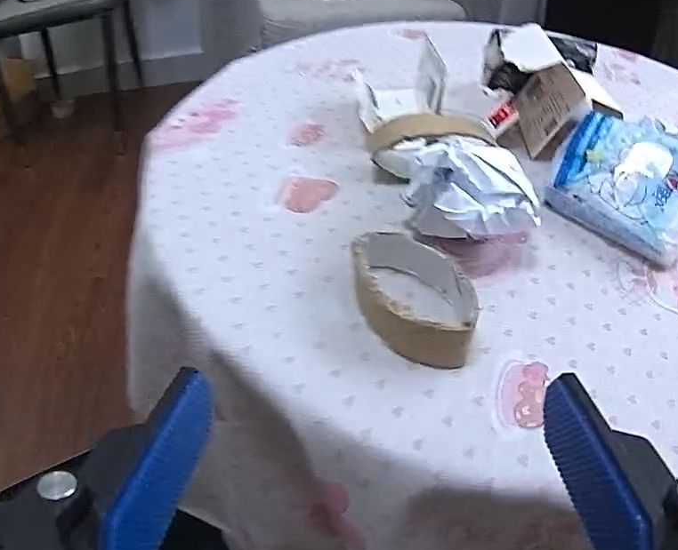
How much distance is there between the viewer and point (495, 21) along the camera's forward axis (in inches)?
46.08

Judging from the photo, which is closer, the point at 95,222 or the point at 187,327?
the point at 187,327

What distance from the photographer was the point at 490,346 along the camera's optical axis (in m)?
0.19

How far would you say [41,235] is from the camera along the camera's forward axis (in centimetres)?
110.4

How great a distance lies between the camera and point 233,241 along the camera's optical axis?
238 mm

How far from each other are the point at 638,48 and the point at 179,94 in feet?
5.03

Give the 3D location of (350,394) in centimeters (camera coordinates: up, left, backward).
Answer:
(-3.9, -0.3, -17.6)

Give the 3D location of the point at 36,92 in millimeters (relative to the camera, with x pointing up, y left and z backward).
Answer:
(590, 1029, -1568)

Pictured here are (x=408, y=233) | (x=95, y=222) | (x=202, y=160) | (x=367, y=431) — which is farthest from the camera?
(x=95, y=222)

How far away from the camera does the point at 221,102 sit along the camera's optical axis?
351 mm

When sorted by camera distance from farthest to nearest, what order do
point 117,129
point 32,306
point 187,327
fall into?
point 117,129 → point 32,306 → point 187,327

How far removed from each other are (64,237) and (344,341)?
109.1cm

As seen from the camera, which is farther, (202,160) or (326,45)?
(326,45)

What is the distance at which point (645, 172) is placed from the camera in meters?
0.22

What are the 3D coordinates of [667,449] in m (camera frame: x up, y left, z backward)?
(-0.060, -0.107, -0.151)

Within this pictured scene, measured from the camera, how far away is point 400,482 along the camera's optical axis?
159mm

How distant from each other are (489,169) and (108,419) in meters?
0.74

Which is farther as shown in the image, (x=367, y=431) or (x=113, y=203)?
(x=113, y=203)

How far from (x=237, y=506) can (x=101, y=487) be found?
20.2 centimetres

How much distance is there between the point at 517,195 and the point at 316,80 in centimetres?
21.9

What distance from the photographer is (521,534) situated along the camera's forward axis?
16.2 cm

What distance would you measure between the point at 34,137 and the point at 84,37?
38.4 centimetres

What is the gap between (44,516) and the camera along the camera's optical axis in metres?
0.07
